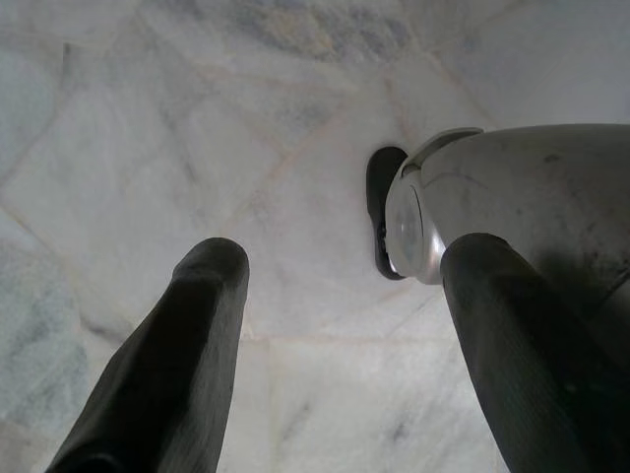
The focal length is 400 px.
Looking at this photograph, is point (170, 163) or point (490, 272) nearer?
point (490, 272)

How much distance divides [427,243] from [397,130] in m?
0.38

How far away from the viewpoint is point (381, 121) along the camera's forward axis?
0.57 metres

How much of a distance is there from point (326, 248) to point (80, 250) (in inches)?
15.24

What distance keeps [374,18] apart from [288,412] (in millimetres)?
608

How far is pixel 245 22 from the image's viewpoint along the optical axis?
1.861ft

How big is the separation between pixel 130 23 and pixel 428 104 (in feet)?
1.45

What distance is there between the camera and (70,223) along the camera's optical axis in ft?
2.04

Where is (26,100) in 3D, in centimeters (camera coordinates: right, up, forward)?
(-43.4, 20.2, 59.6)

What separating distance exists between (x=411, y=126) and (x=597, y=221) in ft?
1.65

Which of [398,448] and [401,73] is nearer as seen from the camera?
[401,73]

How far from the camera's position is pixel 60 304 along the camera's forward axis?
0.65 metres

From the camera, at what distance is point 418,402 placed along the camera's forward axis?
0.64m

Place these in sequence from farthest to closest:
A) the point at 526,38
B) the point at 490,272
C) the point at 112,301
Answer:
1. the point at 112,301
2. the point at 526,38
3. the point at 490,272

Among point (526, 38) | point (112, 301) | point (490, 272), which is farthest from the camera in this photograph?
point (112, 301)

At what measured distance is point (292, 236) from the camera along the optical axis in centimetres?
60.7

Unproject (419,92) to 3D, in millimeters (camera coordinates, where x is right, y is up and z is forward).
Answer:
(142, 200, 561)

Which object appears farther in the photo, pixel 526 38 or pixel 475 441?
pixel 475 441

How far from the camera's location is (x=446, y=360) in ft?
2.04

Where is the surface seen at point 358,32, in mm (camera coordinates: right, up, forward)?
(56, 284, 559)

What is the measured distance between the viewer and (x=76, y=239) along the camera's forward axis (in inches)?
24.71

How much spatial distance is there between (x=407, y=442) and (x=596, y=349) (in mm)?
673

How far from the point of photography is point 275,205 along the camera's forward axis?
1.968 ft
